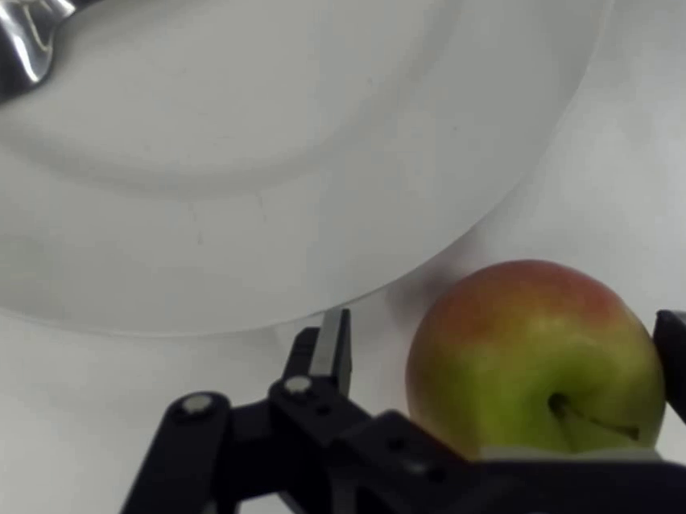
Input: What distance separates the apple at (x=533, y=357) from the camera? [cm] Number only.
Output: 14.2
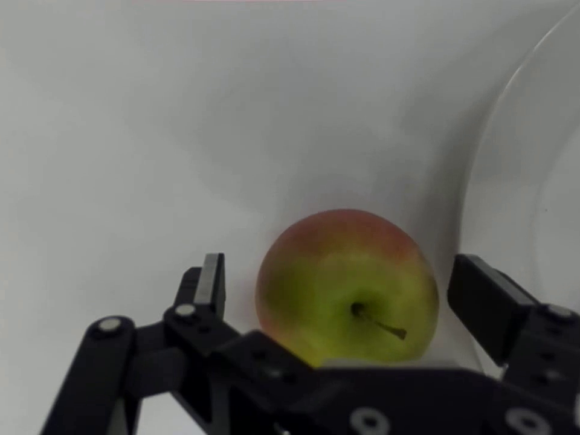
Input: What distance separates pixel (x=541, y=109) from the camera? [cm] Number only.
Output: 20.6
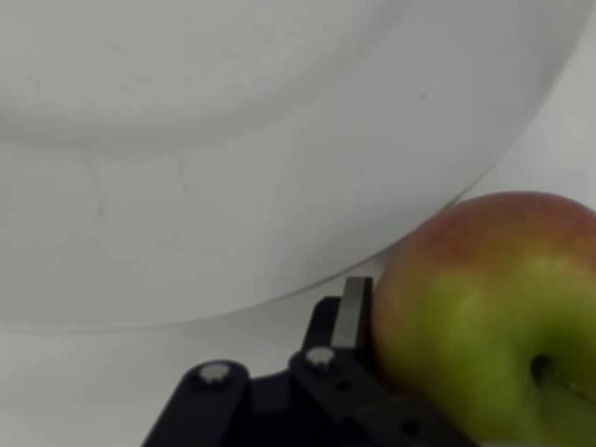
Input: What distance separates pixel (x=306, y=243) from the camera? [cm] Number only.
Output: 18.8
